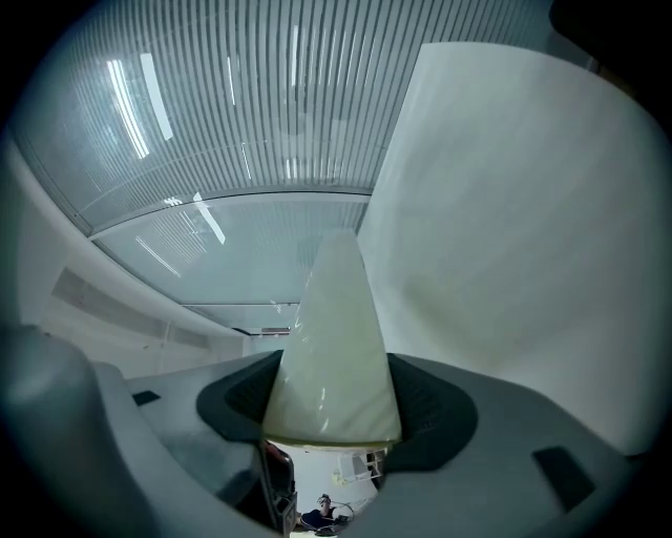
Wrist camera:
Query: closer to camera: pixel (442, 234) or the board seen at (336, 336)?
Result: board seen at (336, 336)
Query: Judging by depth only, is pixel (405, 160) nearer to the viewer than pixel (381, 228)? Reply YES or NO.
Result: YES.
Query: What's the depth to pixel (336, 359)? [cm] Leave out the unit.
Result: 8.6
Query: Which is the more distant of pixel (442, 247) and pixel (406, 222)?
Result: pixel (406, 222)
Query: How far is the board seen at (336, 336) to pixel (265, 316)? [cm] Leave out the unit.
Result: 181.7
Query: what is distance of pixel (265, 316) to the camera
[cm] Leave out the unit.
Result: 165.5
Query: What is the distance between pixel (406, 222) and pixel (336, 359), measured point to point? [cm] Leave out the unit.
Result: 30.8
